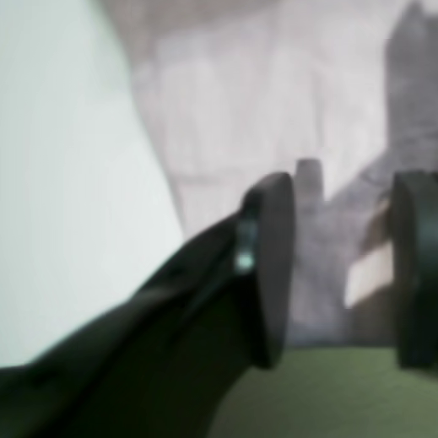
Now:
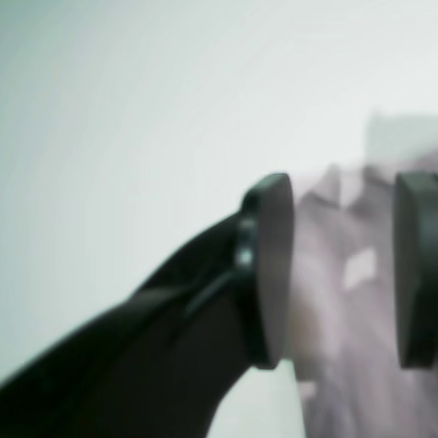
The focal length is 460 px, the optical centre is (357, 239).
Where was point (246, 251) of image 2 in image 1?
on the gripper
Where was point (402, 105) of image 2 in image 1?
out of view
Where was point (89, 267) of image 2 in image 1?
out of view
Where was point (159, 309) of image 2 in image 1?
on the gripper
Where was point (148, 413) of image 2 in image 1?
on the gripper
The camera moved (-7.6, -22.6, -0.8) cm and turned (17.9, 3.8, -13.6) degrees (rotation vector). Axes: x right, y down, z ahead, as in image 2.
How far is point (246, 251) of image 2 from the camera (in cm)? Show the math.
Same point in image 1: it moves with the camera, so can't triangulate
Depth ≈ 8.9 cm
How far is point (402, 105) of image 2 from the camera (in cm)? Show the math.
Same point in image 1: out of view, so can't triangulate
Depth ≈ 19.3 cm
